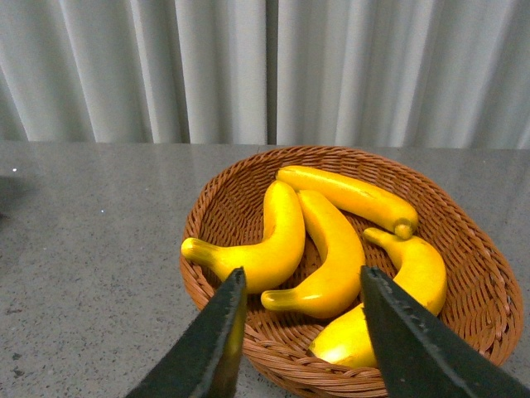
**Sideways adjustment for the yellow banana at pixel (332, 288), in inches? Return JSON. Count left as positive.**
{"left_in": -1.7}

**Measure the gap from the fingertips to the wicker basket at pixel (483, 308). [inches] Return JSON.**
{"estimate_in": 8.0}

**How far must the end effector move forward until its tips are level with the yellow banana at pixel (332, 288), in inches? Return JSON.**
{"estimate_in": 4.5}

